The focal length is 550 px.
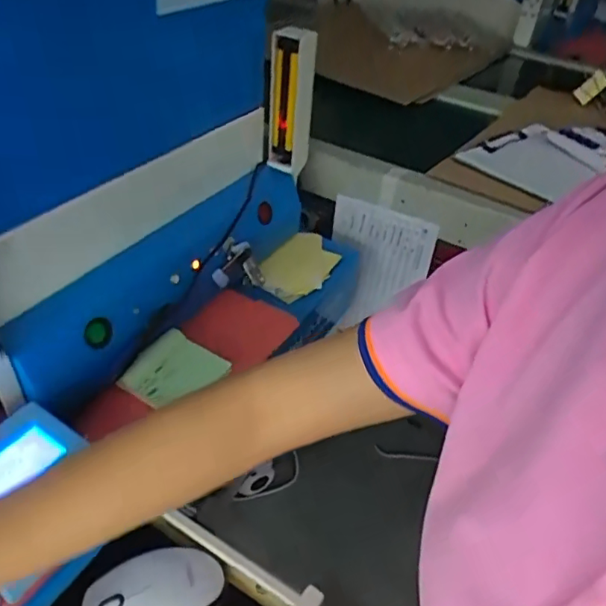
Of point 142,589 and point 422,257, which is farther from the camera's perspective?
point 422,257

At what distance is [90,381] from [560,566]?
1.290ft

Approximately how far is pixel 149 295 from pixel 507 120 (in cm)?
64.4

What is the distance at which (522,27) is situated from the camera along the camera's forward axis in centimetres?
120.7

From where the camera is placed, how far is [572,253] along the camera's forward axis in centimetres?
25.1

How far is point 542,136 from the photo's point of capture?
826mm

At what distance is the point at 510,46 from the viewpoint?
4.000 ft

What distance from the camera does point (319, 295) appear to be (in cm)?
64.5

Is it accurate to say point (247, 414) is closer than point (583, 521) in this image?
No

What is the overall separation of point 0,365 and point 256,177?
13.96 inches

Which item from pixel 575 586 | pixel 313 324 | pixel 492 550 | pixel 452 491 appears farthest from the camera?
pixel 313 324

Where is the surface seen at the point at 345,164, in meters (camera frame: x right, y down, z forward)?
(0.057, -0.183, 0.730)

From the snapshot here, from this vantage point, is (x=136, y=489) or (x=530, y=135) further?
(x=530, y=135)

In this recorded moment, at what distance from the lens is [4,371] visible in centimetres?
41.7

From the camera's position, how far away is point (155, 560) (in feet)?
1.43

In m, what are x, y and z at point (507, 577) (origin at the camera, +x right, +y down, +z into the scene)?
(0.076, 0.102, 0.205)

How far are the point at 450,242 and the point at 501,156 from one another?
0.18 meters

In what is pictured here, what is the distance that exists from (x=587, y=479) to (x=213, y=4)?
1.702 ft

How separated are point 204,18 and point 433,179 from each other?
0.33 meters

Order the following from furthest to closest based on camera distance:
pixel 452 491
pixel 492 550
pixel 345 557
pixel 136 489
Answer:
pixel 345 557, pixel 136 489, pixel 452 491, pixel 492 550

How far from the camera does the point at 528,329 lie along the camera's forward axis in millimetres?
254

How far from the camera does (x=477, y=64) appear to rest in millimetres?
1121

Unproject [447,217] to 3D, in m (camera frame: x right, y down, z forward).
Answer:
(0.175, -0.104, 0.671)
